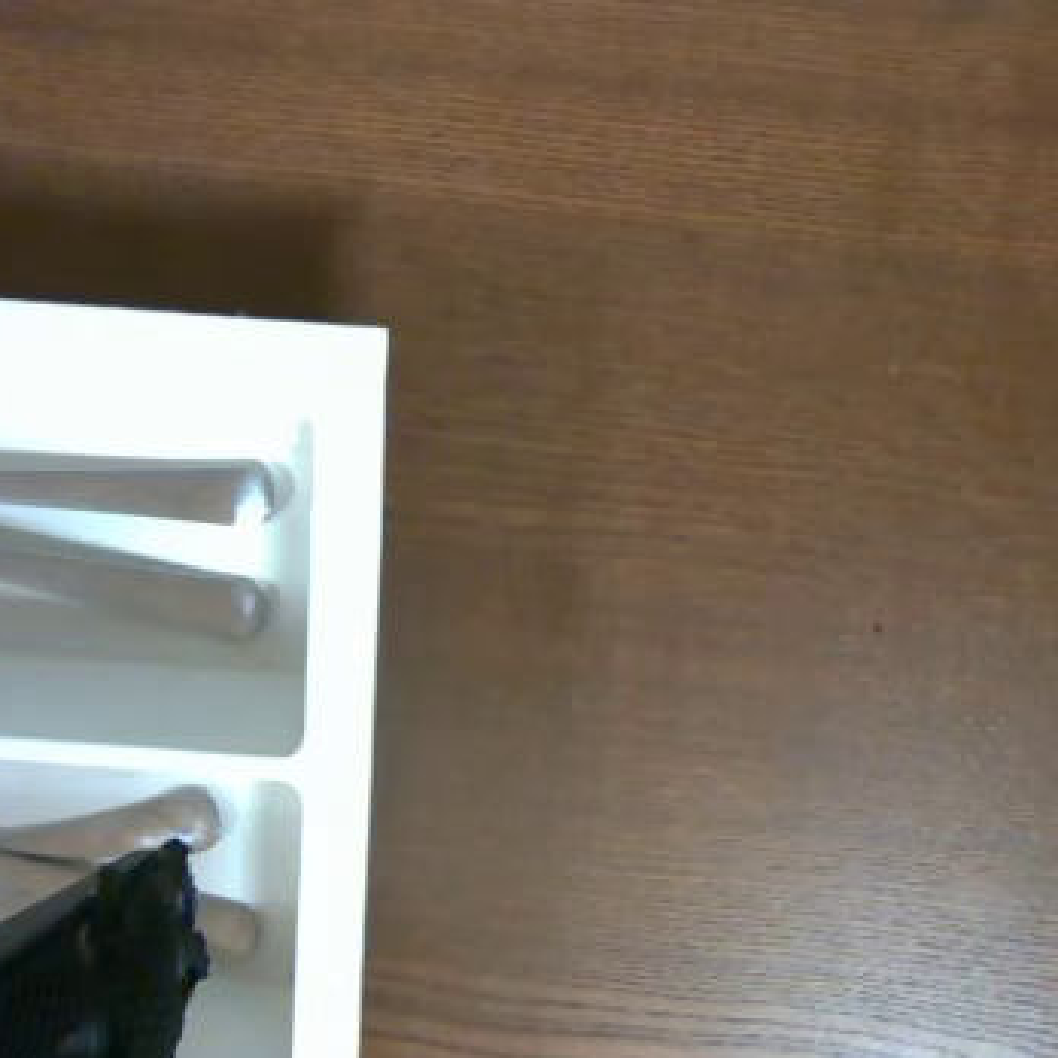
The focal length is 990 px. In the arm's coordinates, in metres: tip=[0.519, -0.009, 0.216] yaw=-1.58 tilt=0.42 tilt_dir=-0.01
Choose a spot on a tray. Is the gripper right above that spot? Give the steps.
Tray: at (338, 612)
Going straight down, the gripper lands at: (662, 650)
Offset right in the image ~ -0.086 m
Offset up in the image ~ 0.015 m
Image right, in the arm's axes = (cos(yaw), sin(yaw)) = (cos(-1.58), sin(-1.58)) = (-0.009, -1.000)
Image up, in the arm's axes = (-sin(yaw), cos(yaw)) = (1.000, -0.009)
Move = offset right * image right + offset up * image up = -0.086 * (-0.009, -1.000) + 0.015 * (1.000, -0.009) = (0.016, 0.086) m
New position = tip + move = (0.519, -0.009) + (0.016, 0.086) = (0.535, 0.077) m
Distance to move = sqrt(0.016**2 + 0.086**2) = 0.087 m
Lined up (within 0.02 m)? 0.087 >= 0.02, so no
